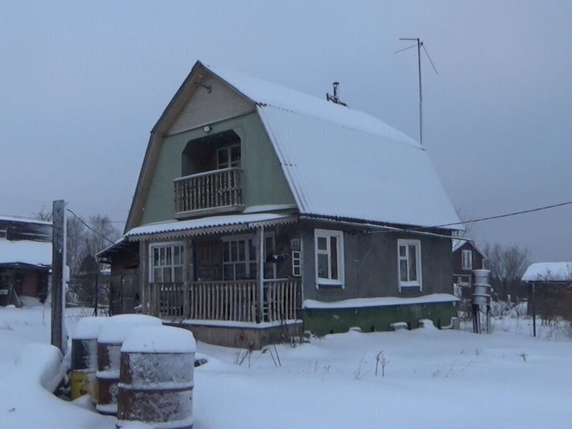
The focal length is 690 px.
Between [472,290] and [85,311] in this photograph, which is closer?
[472,290]

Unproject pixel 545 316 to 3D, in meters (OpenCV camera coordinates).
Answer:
(8.33, 3.28, 22.30)

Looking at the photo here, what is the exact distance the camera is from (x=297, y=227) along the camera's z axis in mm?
16607

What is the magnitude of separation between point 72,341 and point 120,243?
15.2m

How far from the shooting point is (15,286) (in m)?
38.2

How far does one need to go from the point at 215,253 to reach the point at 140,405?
12700 mm

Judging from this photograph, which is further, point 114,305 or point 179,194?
point 114,305

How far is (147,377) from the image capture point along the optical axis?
263 inches

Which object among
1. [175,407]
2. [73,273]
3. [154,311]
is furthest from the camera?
[73,273]

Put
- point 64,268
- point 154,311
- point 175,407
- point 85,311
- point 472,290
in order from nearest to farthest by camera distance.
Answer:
point 175,407 < point 64,268 < point 154,311 < point 472,290 < point 85,311

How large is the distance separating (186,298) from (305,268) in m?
3.22

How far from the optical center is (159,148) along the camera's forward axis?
66.0 ft

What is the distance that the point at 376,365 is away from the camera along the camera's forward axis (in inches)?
456

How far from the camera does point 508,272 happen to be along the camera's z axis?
203 ft

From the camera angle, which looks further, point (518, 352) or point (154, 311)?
point (154, 311)

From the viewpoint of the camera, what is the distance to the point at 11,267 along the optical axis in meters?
36.9

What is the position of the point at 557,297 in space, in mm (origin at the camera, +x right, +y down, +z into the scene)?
(8220, 2522, 21048)

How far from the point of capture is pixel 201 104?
18974 mm

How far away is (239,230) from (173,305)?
298 centimetres

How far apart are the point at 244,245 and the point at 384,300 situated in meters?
4.19

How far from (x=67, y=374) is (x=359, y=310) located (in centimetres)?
1053

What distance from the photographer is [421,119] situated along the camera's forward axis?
26.1 meters

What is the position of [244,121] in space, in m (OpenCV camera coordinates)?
(-1.07, -2.40, 17.79)
